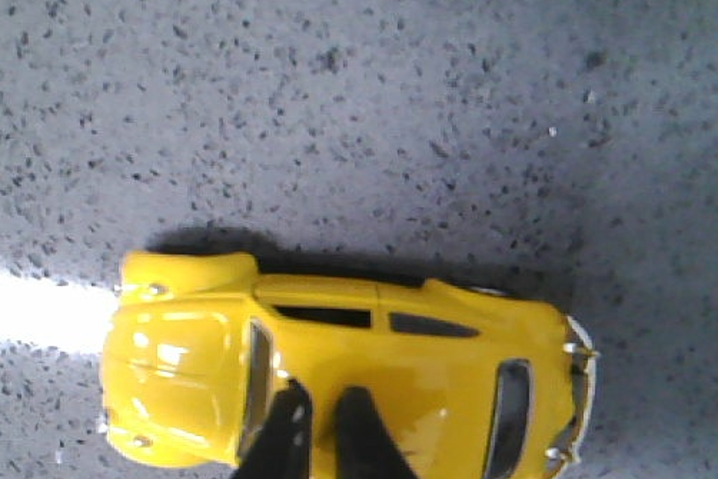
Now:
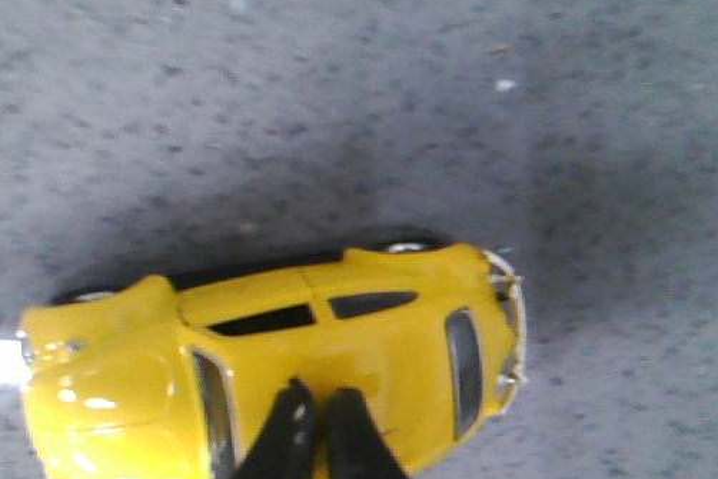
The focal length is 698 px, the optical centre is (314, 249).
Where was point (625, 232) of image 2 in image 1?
out of view
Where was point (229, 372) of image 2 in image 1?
moved
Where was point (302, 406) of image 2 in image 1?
on the gripper
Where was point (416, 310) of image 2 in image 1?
moved
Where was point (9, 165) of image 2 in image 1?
[682, 167]
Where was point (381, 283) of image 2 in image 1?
moved
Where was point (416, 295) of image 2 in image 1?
moved
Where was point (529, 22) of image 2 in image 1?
out of view
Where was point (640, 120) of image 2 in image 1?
out of view
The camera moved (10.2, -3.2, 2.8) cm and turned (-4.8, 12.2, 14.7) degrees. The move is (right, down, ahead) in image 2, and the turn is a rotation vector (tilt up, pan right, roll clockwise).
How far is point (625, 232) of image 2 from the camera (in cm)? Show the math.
Match in image 1: out of view, so can't triangulate
Depth by eye ≈ 18.0 cm
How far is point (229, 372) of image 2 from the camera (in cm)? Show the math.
Match in image 1: it moved, so can't triangulate
Depth by eye ≈ 12.0 cm
